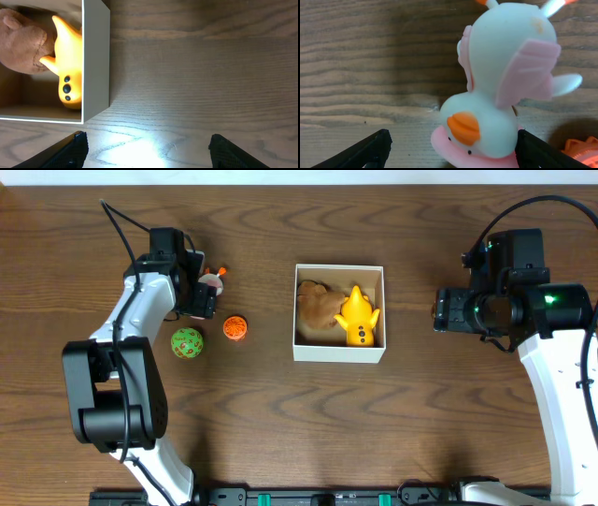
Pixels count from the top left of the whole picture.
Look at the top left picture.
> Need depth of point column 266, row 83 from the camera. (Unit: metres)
Approx. 0.292 metres
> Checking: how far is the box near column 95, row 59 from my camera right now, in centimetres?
Approx. 25.4 centimetres
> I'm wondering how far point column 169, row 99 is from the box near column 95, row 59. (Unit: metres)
Approx. 0.147 metres
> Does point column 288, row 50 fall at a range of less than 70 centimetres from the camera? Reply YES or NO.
YES
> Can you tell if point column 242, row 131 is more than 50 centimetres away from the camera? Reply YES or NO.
NO
